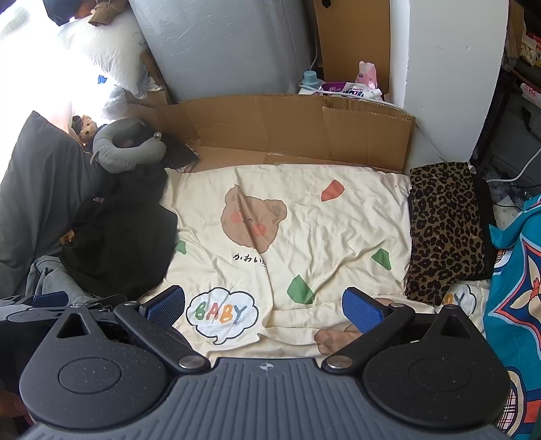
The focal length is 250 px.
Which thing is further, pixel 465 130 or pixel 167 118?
pixel 167 118

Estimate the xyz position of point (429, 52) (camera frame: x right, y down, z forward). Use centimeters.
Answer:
(35.0, -38.2, 35.8)

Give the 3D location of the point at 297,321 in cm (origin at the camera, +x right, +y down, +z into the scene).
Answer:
(6.4, 20.4, 52.1)

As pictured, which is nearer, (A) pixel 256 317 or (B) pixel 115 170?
(A) pixel 256 317

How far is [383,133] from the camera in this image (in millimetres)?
576

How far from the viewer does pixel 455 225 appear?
1.549ft

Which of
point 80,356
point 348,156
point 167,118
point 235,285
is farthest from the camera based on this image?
point 167,118

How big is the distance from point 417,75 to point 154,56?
2.691 ft

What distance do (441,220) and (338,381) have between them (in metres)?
0.58

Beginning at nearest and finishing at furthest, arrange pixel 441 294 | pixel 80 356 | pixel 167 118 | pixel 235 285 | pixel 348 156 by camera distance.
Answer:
pixel 80 356 < pixel 441 294 < pixel 235 285 < pixel 348 156 < pixel 167 118

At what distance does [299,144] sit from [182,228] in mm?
449

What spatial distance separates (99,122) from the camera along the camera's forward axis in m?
0.80

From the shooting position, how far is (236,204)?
2.395ft

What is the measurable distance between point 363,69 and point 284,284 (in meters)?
0.73

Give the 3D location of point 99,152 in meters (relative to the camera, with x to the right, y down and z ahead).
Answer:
(-0.600, -0.271, 0.718)

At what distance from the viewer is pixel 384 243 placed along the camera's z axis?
0.57 meters

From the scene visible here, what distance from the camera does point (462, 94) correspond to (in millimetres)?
398

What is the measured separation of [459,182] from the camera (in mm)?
509

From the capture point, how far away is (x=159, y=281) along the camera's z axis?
2.148 feet

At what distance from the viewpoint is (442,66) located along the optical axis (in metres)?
0.37

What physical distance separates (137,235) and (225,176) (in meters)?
0.34

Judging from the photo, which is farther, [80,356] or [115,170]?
[115,170]

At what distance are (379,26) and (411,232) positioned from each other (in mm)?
683
